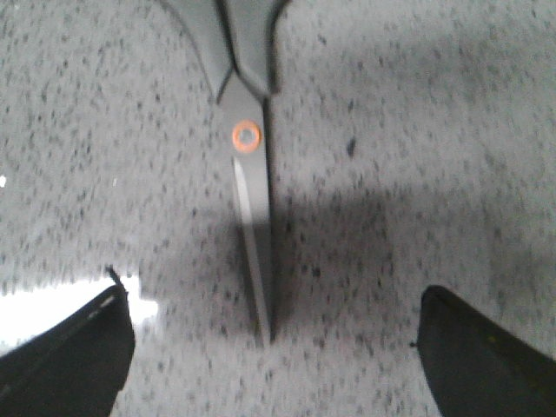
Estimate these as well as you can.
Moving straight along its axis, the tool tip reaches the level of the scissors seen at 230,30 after 78 millimeters.
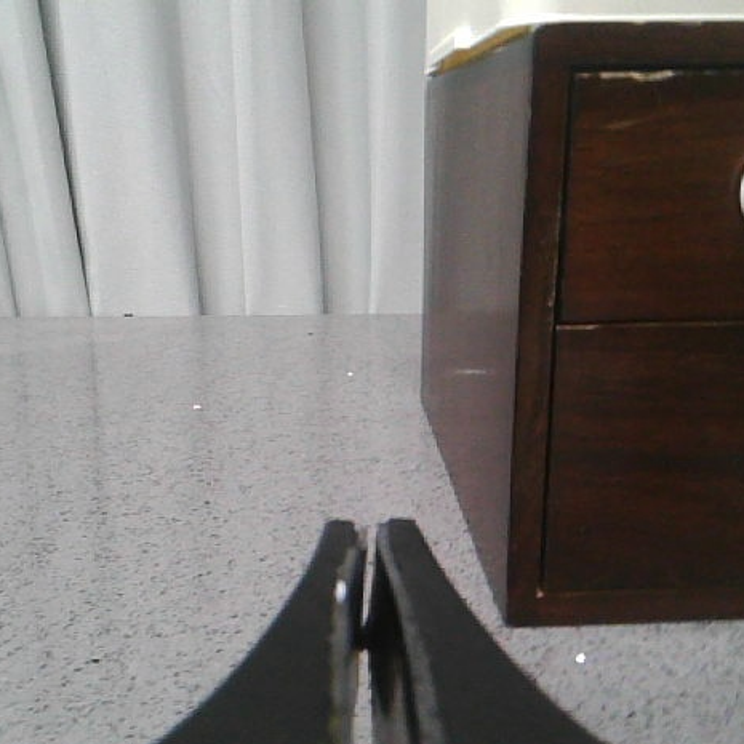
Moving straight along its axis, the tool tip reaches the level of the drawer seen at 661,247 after 158 millimeters.
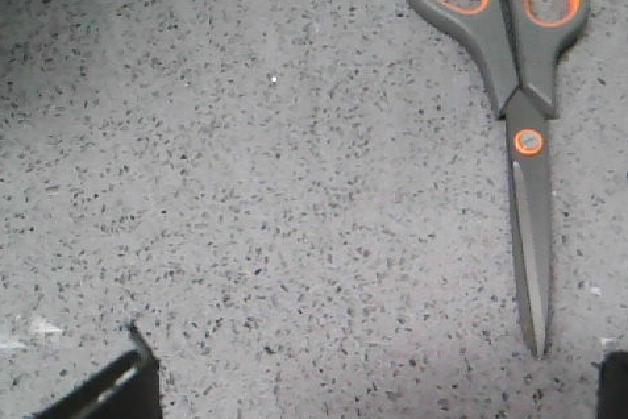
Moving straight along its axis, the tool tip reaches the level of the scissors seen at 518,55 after 170 millimeters.
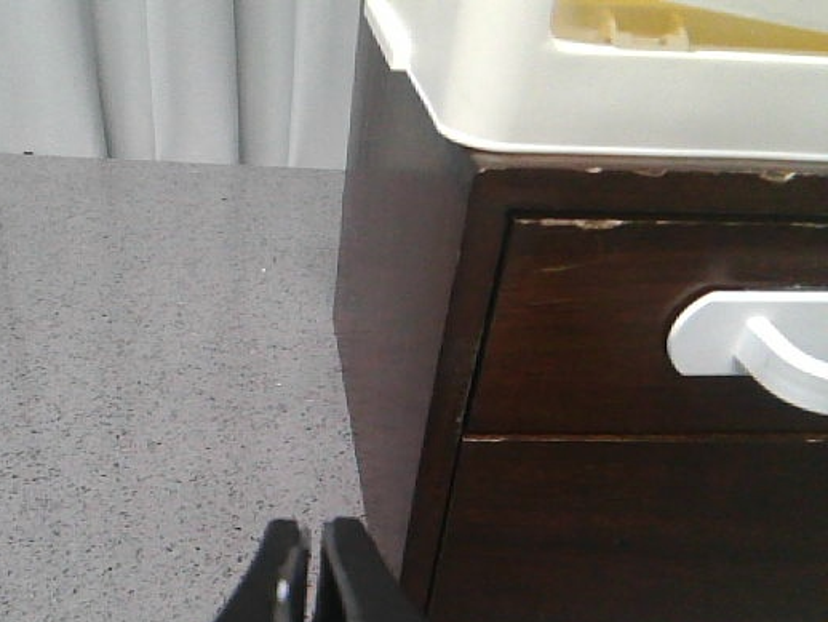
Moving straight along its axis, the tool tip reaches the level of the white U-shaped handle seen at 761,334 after 122 millimeters.
